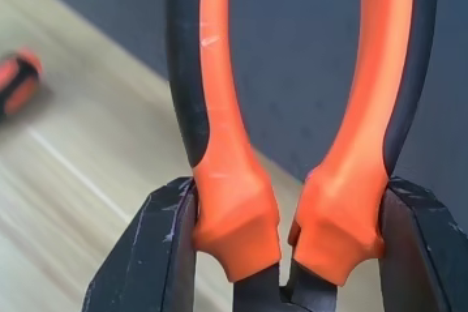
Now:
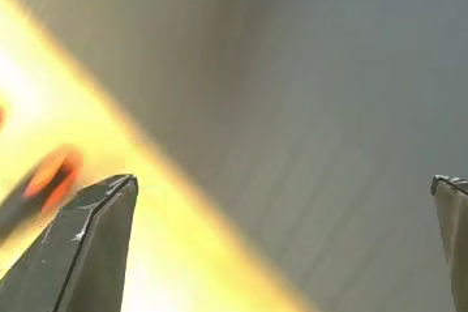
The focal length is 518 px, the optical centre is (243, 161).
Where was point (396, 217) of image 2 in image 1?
hidden
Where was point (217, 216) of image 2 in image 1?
hidden
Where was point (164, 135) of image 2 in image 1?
[128, 18]
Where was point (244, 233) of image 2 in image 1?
hidden
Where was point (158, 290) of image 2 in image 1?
[142, 177]
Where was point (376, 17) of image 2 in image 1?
out of view
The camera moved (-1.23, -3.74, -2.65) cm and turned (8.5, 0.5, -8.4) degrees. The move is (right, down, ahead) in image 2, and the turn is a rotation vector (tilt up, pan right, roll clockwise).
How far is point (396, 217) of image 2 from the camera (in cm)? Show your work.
Match in image 1: hidden, so can't triangulate
Depth by eye ~ 28.4 cm
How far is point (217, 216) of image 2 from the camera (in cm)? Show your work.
Match in image 1: hidden, so can't triangulate
Depth by eye ~ 39.3 cm
